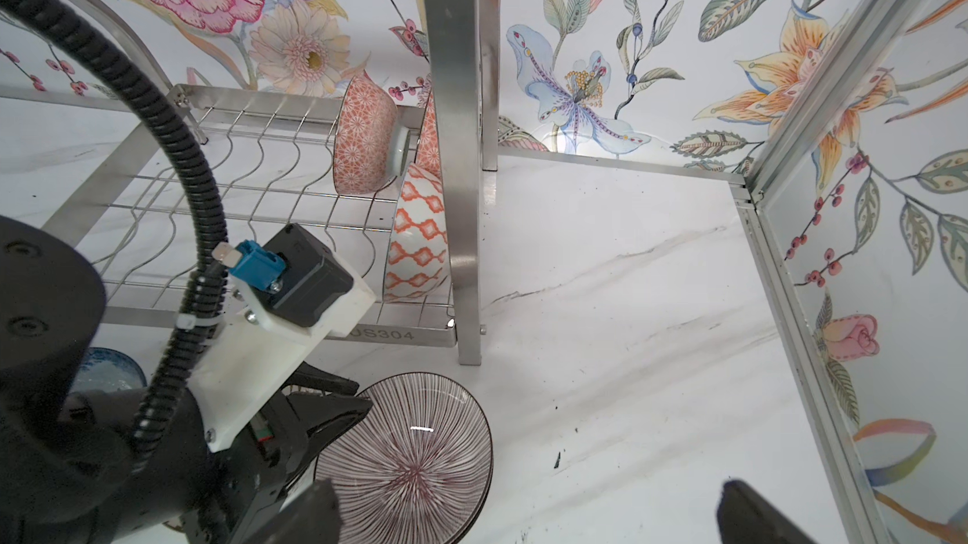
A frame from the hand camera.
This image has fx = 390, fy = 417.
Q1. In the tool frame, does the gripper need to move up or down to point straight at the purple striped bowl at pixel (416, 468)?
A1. For pointing at the purple striped bowl at pixel (416, 468), the required vertical shift in the tool frame is down.

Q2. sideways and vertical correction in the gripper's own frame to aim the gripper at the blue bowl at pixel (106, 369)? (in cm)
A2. Aligning the claw with the blue bowl at pixel (106, 369) in the tool frame takes 32.6 cm to the left and 10.9 cm down.

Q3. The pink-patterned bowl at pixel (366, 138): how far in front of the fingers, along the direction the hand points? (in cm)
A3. 32.6 cm from the fingertips.

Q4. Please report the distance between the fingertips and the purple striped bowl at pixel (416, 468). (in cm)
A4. About 23.3 cm.

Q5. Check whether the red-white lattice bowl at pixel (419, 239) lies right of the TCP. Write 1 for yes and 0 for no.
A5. 0

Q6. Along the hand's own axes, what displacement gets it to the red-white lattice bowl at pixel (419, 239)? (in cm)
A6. You'd move 7.7 cm to the left, 2.0 cm down and 21.8 cm forward.

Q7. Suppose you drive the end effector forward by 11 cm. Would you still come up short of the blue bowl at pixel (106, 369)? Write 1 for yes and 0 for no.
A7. 1

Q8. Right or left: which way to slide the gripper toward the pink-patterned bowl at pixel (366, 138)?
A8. Should be left.

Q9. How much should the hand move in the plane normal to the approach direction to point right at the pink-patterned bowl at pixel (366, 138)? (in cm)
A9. To line the gripper up with the pink-patterned bowl at pixel (366, 138) in its own frame, it should move 14.6 cm to the left and 3.4 cm up.

